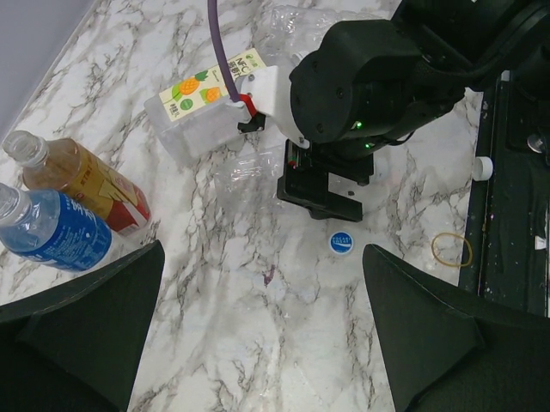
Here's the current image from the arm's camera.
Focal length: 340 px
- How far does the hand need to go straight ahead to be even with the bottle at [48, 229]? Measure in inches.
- It's 3.3 inches.
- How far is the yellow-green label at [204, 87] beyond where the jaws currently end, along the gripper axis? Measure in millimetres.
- The yellow-green label at [204, 87]: 308 millimetres.
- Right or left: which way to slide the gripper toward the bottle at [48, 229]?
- Left, that's it.
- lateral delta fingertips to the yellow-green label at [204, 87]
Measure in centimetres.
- It's 8.5 centimetres left.
